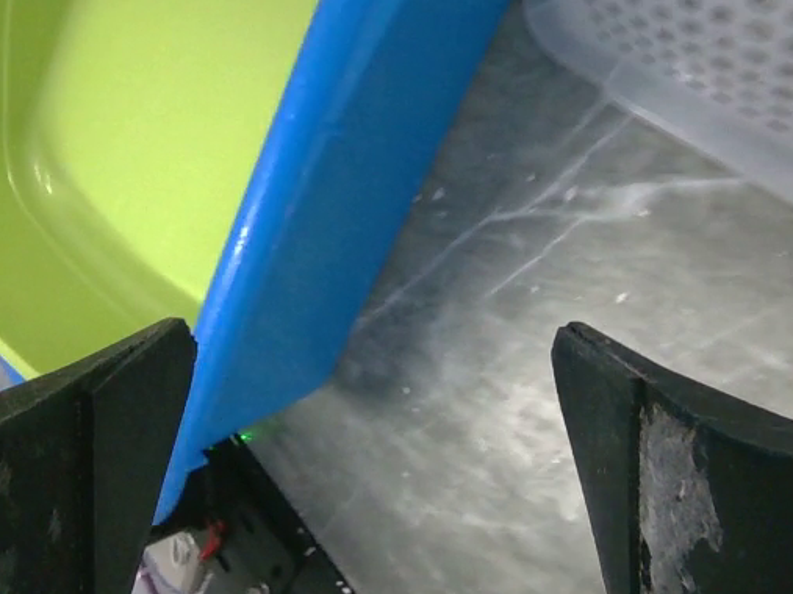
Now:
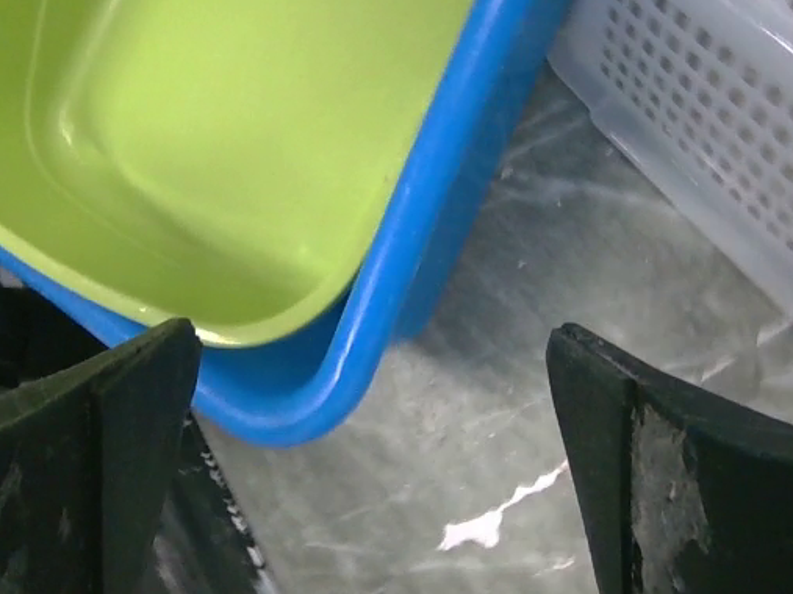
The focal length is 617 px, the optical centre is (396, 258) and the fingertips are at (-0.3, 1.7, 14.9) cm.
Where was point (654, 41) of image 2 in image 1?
out of view
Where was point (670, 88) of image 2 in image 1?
[682, 37]
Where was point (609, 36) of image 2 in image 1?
[591, 0]
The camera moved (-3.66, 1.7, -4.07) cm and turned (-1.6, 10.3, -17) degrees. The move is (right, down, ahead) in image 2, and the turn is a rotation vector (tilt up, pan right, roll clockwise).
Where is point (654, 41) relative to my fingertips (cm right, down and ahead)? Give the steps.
In image 1: out of view, so can't triangulate
Estimated depth ≈ 22.3 cm
Right of the camera = (x − centre x) × depth / focal length = (654 − 396) × 22.3 / 617 = 9.3 cm
Down from the camera = (y − centre y) × depth / focal length = (41 − 258) × 22.3 / 617 = -7.8 cm
From the fingertips = (right, down, depth) − fingertips = (9.3, -7.8, 22.3) − (-0.3, 1.7, 14.9) = (9.6, -9.5, 7.4) cm
Is that point where the fingertips would close? no
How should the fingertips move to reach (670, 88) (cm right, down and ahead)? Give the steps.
In image 1: (682, 37)
Lens distortion: small
Corrected for the turn = (682, 37) rotated by (1.6, -10.3, 17) degrees = (609, 106)
Parallax in x = 609 − 670 = -61 px
Pixels from centre = 609 − 396 = 213 px
Depth = (focal length × move right − pixels from centre × move ahead) / parallax = (617 × (-3.66) − 213 × (-4.07)) / (-61) = (-2258.22 − (-866.91)) / (-61) = -1391.31 / (-61) = 22.8 cm
Right of the camera = (x − centre x) × depth / focal length = (670 − 396) × 22.8 / 617 = 10.1 cm
Down from the camera = (y − centre y) × depth / focal length = (88 − 258) × 22.8 / 617 = -6.3 cm
From the fingertips = (right, down, depth) − fingertips = (10.1, -6.3, 22.8) − (-0.3, 1.7, 14.9) = (10.4, -8.0, 7.9) cm
Is that point where the fingertips would close? no
